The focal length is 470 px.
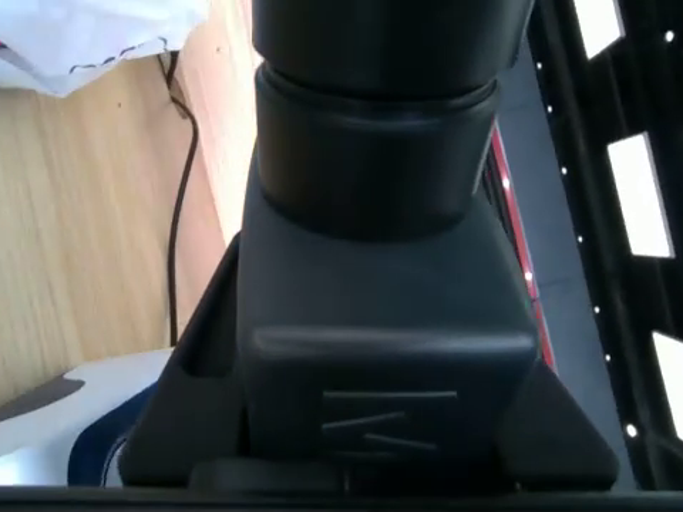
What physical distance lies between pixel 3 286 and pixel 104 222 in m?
0.090

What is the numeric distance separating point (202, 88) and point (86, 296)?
1.052ft

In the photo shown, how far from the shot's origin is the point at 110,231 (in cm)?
26.4

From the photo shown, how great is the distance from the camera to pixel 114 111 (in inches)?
12.01

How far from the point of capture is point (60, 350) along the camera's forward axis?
0.199 metres

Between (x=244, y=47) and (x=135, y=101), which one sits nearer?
(x=135, y=101)

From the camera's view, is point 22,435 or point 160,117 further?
point 160,117

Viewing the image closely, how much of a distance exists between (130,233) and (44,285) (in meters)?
0.092

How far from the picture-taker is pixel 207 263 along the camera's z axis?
1.341 feet

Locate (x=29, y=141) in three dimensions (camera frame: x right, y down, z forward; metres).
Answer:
(-0.149, -0.055, 0.210)

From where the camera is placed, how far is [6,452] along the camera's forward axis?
0.105m

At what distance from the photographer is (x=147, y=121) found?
35.5 centimetres

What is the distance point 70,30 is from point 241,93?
0.973 ft

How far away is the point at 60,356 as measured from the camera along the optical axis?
19.8cm

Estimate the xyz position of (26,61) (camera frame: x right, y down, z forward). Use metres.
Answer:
(-0.136, -0.084, 0.189)

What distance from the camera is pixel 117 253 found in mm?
265

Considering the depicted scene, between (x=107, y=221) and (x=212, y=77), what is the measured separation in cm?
27.4

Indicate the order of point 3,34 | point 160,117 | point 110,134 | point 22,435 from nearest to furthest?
point 22,435 → point 3,34 → point 110,134 → point 160,117

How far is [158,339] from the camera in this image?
0.290 m

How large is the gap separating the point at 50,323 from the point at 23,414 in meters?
0.070

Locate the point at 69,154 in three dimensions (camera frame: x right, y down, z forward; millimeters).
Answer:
(-148, -55, 240)

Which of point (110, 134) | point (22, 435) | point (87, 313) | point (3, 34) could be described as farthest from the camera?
point (110, 134)

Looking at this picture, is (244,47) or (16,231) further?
(244,47)
